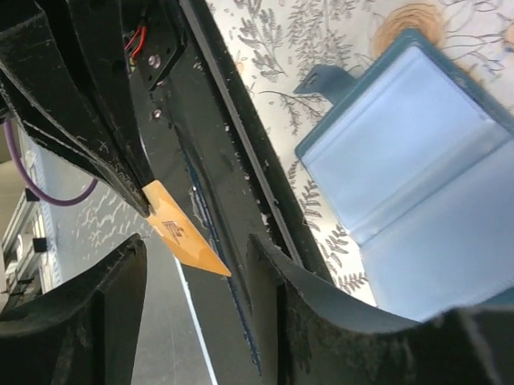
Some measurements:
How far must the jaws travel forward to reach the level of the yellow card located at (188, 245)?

2.5 centimeters.

